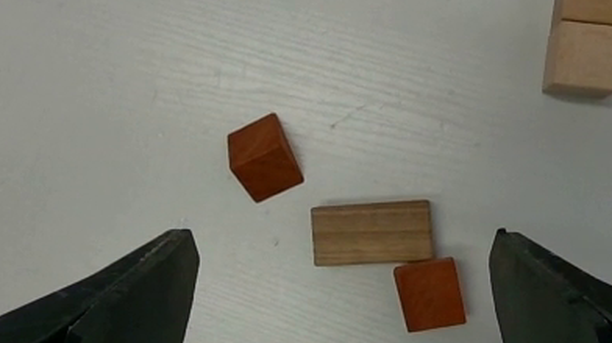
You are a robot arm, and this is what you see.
**To wedge a folded napkin into the gap between the little orange block at (430, 293) and the tan block at (586, 52), which side of the tan block at (586, 52) should it go against, from the camera's view: left or right?**
left

**If a robot wrongly reported which side of the little orange block at (430, 293) the tan block at (586, 52) is on, what did it report, right or left?**
left

